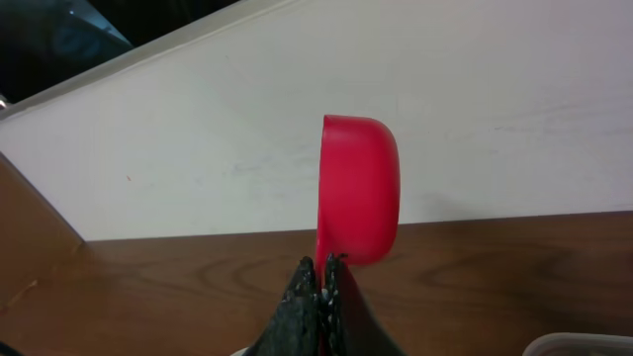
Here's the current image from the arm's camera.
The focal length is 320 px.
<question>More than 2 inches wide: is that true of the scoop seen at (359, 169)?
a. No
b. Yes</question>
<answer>a.</answer>
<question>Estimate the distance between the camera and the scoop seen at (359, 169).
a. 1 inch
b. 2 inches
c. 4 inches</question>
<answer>c.</answer>
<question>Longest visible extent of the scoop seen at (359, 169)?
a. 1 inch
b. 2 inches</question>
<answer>b.</answer>
